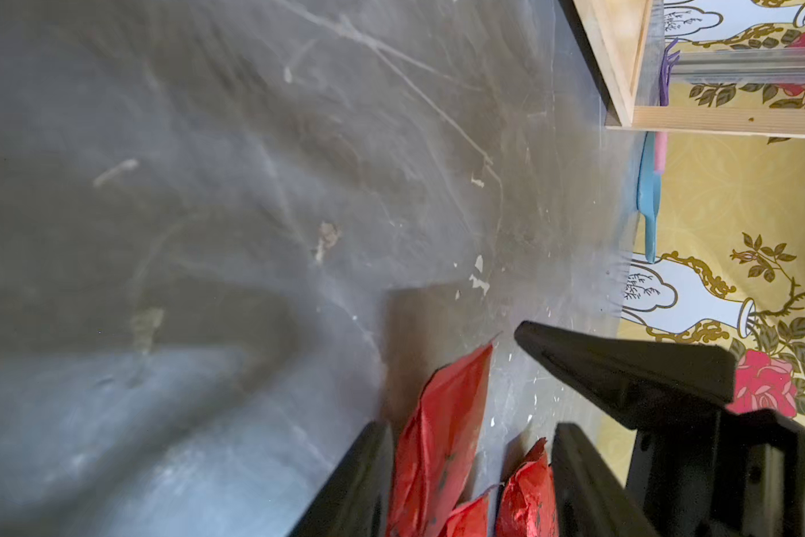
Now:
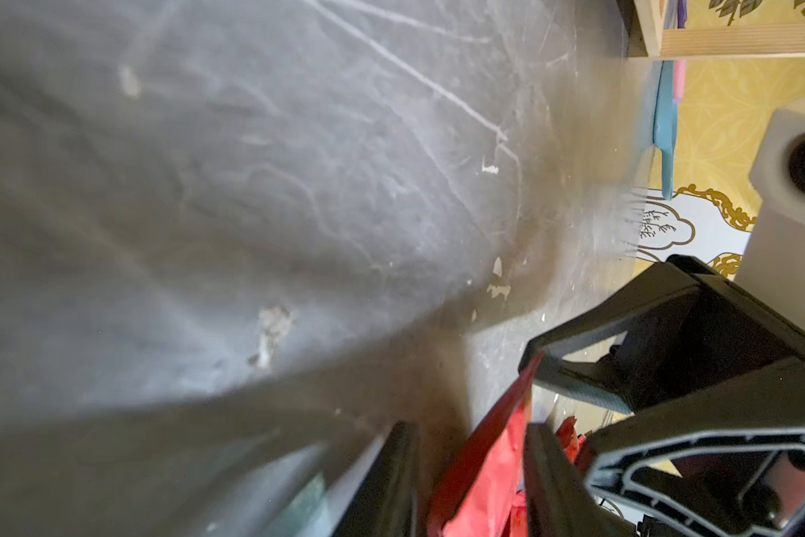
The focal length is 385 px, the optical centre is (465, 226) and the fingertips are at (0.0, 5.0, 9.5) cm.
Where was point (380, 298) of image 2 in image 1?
[392, 247]
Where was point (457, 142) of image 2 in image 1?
[454, 155]
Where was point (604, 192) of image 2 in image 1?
[582, 238]
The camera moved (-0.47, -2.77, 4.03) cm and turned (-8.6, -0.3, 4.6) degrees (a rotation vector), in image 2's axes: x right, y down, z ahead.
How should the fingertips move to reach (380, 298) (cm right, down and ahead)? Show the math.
Same point in image 1: (392, 247)
Lens distortion: small
Corrected for the turn = (392, 247) rotated by (8.6, 0.3, -4.6) degrees = (394, 195)
Disparity in y = 195 - 298 = -103 px
Pixels from centre = 195 - 226 = -31 px
Depth = (focal length * move down - pixels from centre * move ahead) / disparity = (385 * (-2.77) - (-31) * 4.03) / (-103) = (-1066.45 - (-124.93)) / (-103) = -941.52 / (-103) = 9.1 cm
Right of the camera = (x - centre x) * depth / focal length = (380 - 465) * 9.1 / 385 = -2.0 cm
Down from the camera = (y - centre y) * depth / focal length = (298 - 226) * 9.1 / 385 = 1.7 cm
From the fingertips = (right, down, depth) - fingertips = (-2.0, 1.7, 9.1) - (0.0, 5.0, 9.5) = (-2.0, -3.3, -0.4) cm
Would closing now pinch that exact spot? no
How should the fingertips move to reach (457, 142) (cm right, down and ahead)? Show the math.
Same point in image 1: (454, 155)
Lens distortion: small
Corrected for the turn = (454, 155) rotated by (8.6, 0.3, -4.6) degrees = (447, 94)
Disparity in y = 94 - 142 = -48 px
Pixels from centre = 94 - 226 = -132 px
Depth = (focal length * move down - pixels from centre * move ahead) / disparity = (385 * (-2.77) - (-132) * 4.03) / (-48) = (-1066.45 - (-531.96)) / (-48) = -534.49 / (-48) = 11.1 cm
Right of the camera = (x - centre x) * depth / focal length = (457 - 465) * 11.1 / 385 = -0.2 cm
Down from the camera = (y - centre y) * depth / focal length = (142 - 226) * 11.1 / 385 = -2.4 cm
From the fingertips = (right, down, depth) - fingertips = (-0.2, -2.4, 11.1) - (0.0, 5.0, 9.5) = (-0.2, -7.4, 1.6) cm
Would closing now pinch that exact spot? no
